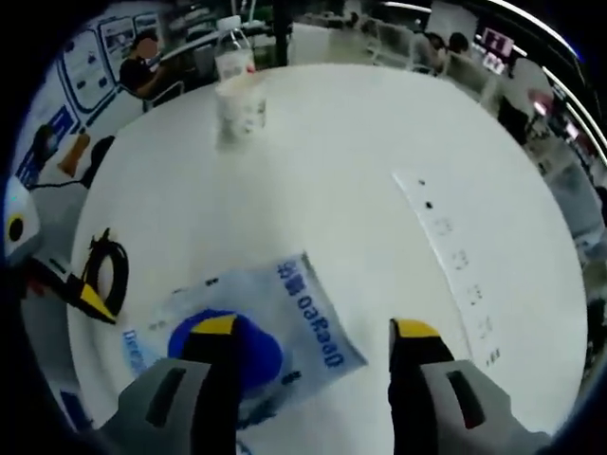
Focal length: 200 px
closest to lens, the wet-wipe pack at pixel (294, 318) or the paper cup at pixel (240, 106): wet-wipe pack
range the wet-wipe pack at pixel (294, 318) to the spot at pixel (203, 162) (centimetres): 22
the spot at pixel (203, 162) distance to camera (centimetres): 23
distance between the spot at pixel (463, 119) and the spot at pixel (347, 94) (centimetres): 30
